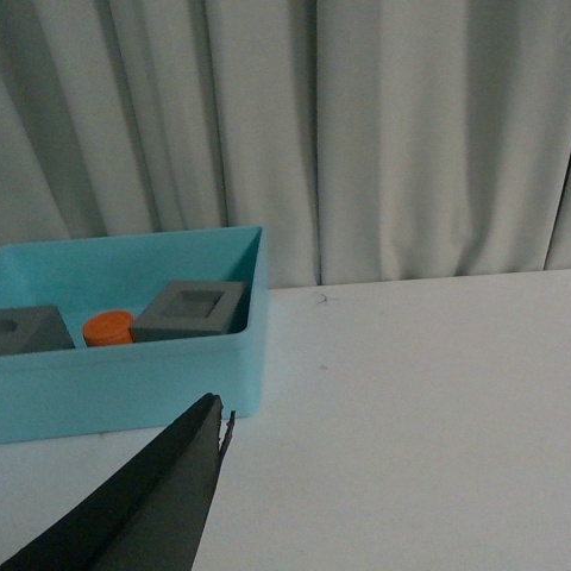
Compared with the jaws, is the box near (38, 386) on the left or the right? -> Left, that's it.
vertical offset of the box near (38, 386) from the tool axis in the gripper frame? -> It's 0.197 m down.
